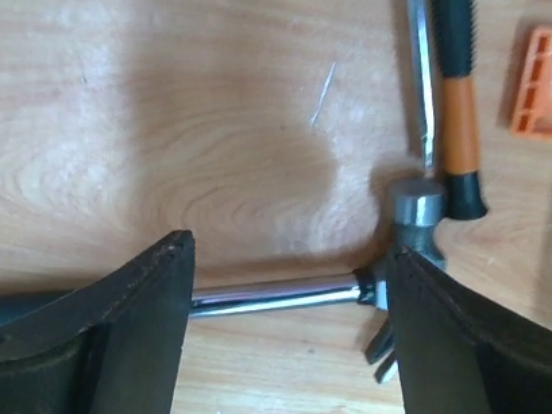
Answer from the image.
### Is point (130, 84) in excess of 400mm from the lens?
No.

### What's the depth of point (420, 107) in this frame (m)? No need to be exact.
0.17m.

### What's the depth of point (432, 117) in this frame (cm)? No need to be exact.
17cm.

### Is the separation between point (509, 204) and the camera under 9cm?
No.

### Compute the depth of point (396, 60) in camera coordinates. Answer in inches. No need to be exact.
6in.

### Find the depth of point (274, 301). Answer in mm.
180mm.

